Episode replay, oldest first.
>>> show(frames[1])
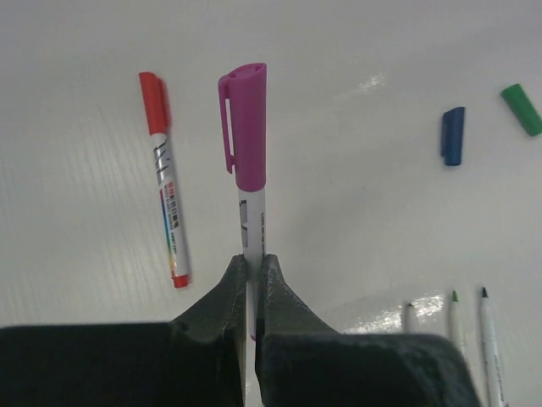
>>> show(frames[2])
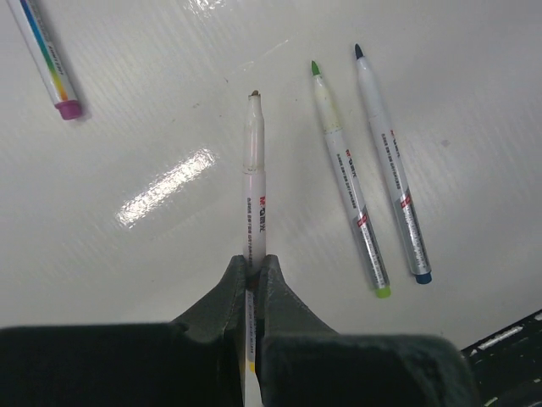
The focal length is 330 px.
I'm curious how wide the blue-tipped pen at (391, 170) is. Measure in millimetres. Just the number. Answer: 11
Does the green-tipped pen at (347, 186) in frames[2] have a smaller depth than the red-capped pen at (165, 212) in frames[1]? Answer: yep
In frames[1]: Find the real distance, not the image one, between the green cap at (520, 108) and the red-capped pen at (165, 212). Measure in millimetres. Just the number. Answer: 265
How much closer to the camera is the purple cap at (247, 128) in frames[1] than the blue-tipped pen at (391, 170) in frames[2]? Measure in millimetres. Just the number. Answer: 70
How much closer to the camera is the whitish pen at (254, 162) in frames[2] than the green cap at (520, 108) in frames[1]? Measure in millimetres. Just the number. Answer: 112
